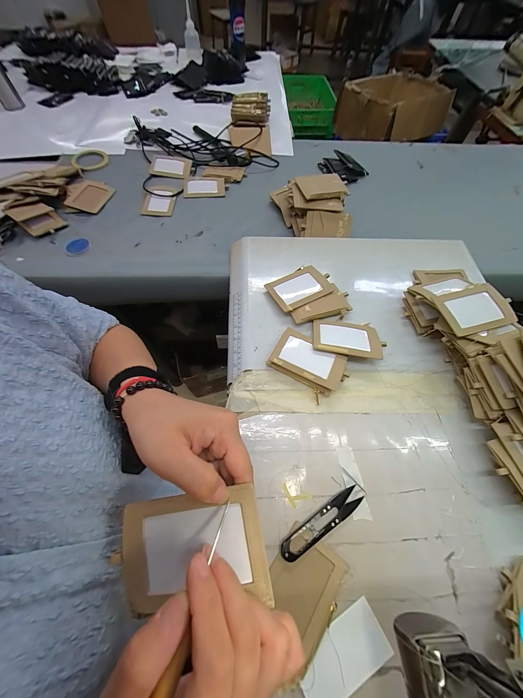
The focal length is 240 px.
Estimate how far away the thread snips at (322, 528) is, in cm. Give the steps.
Opposite edges: (284, 560), (362, 495)
True size ≈ 12.6 cm
Apparent size = √((362 − 284)² + (560 − 495)²) = 102 px
Distance = focal length × true size ÷ apparent size = 240 × 12.6 ÷ 102 = 29.6 cm
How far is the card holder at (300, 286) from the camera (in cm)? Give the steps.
Opposite edges: (274, 301), (325, 277)
True size ≈ 10.6 cm
Apparent size = √((325 − 274)² + (301 − 277)²) = 56 px
Distance = focal length × true size ÷ apparent size = 240 × 10.6 ÷ 56 = 45.4 cm
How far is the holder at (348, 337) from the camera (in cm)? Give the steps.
Opposite edges: (312, 335), (385, 345)
True size ≈ 12.2 cm
Apparent size = √((385 − 312)² + (345 − 335)²) = 74 px
Distance = focal length × true size ÷ apparent size = 240 × 12.2 ÷ 74 = 39.6 cm
